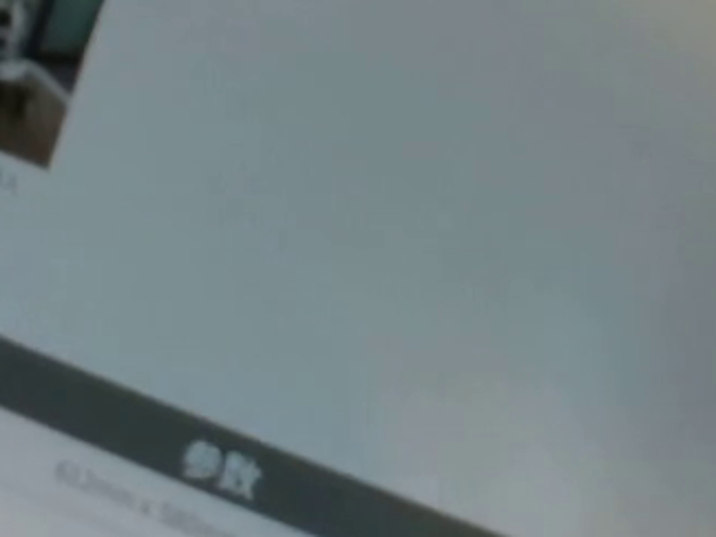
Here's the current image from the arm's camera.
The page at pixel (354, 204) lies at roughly 15.8cm from the camera.
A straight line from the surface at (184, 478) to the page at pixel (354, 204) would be 3.9cm long.
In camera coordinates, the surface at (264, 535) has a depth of 15.7cm.
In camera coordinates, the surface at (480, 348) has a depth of 15.2cm.
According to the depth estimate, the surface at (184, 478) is 16.0cm from the camera.
